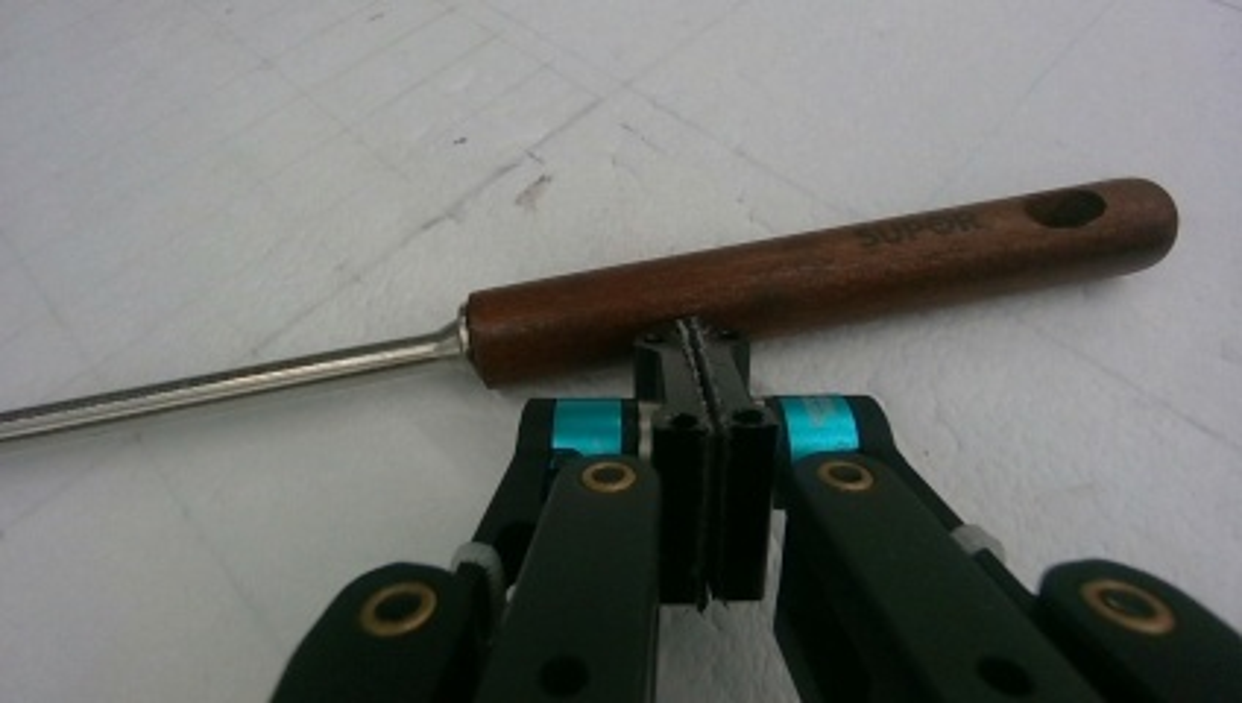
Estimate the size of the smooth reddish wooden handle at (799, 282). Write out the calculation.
Actual span ~ 13.1 cm
Edge pixels: (472, 340), (1176, 216)
Span in pixels = sqrt((1176 - 472)**2 + (340 - 216)**2) = 715 px
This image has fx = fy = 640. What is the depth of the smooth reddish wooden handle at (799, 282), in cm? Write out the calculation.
Depth = focal length * actual span / span in pixels = 640 * 13.1 / 715 = 11.7 cm
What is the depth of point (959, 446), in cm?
10.3
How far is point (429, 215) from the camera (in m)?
0.132
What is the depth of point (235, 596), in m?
0.096
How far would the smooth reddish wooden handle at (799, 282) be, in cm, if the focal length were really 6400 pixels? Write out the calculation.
Depth = focal length * actual span / span in pixels = 6400 * 13.1 / 715 = 117.3 cm
